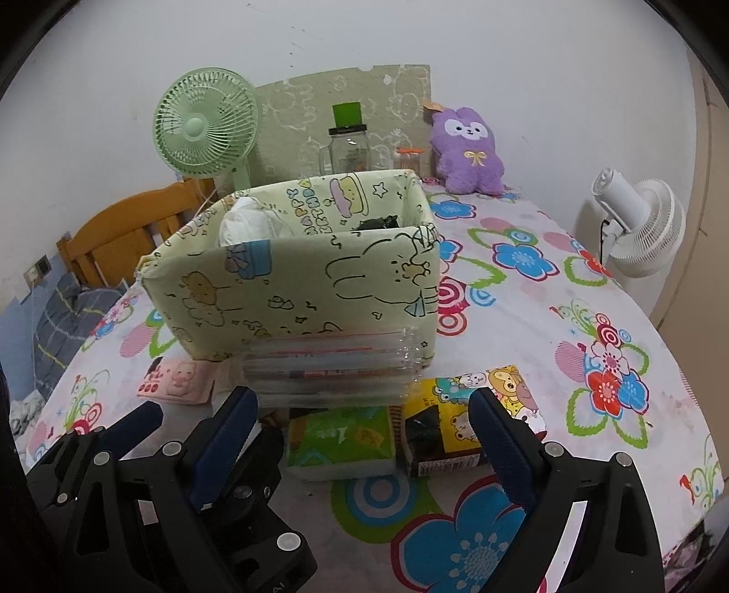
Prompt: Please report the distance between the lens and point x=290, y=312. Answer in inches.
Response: 6.2 in

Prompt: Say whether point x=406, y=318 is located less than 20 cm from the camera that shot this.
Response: yes

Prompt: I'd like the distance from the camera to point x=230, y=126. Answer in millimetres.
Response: 350 mm

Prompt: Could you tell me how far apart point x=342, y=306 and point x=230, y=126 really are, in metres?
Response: 0.415 m

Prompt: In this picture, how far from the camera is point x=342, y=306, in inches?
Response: 6.0 in

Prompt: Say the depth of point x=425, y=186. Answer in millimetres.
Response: 522 mm

